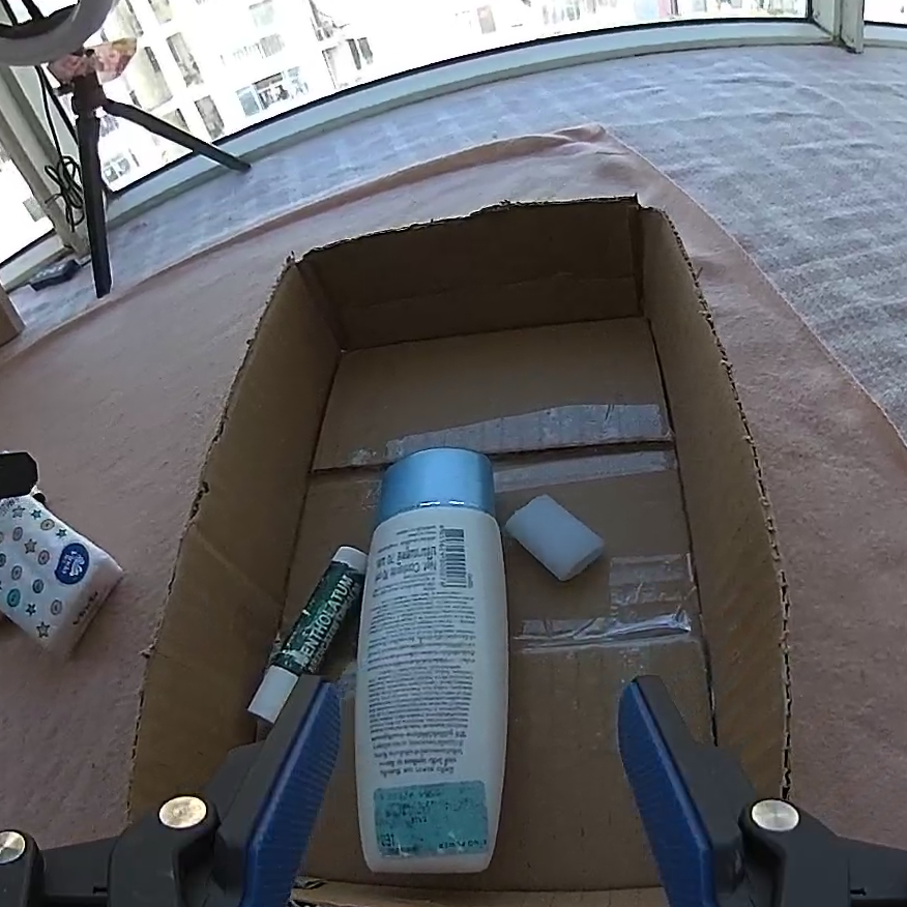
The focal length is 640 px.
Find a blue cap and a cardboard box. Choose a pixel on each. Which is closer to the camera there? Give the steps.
Blue cap: at (441, 476), depth ≈ 22.3 cm
Cardboard box: at (545, 337), depth ≈ 29.1 cm
Comparison: 22.3 < 29.1
Closer: blue cap
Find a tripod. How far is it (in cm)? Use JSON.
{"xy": [85, 89], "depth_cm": 36.5}
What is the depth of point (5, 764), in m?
0.231
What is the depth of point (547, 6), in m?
0.502
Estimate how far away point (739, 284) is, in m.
0.291
